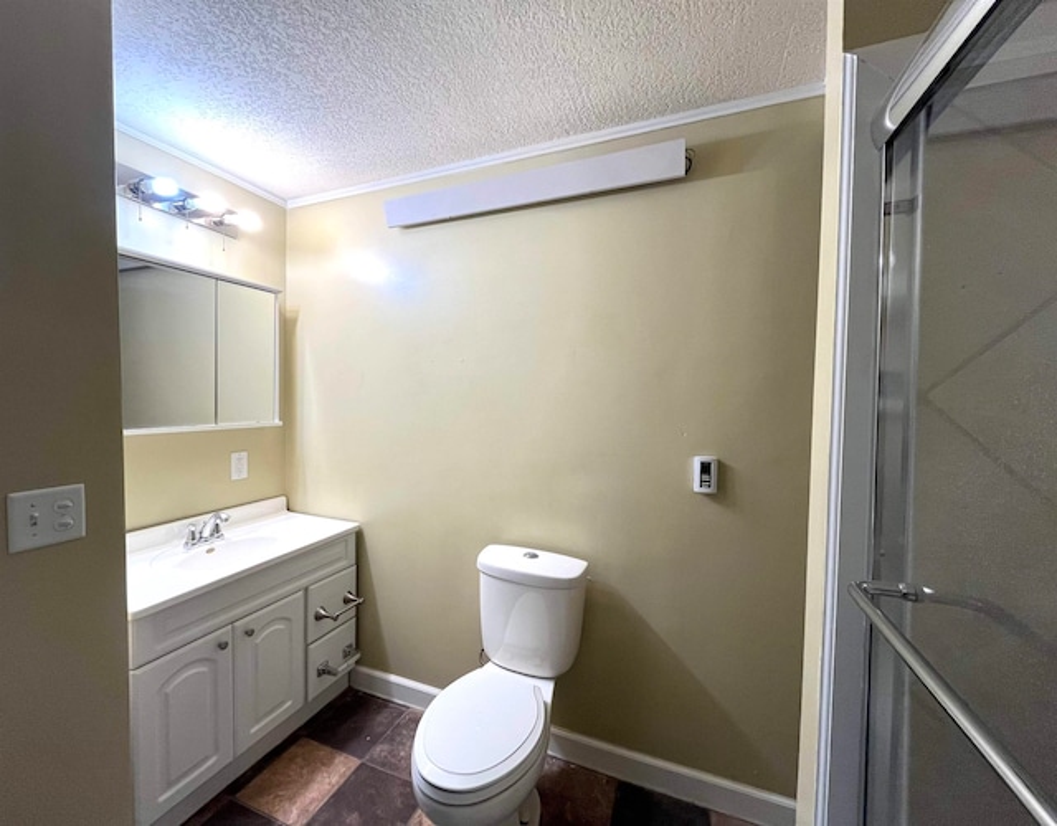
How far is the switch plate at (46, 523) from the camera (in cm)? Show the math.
Opposite edges: (6, 518), (85, 518)
Real size ~ 14.5 cm
Apparent size = 85 - 6 = 79 px
Focal length ~ 420 px
Distance from the camera = focal length * real size / apparent size = 420 * 14.5 / 79 = 77.1 cm
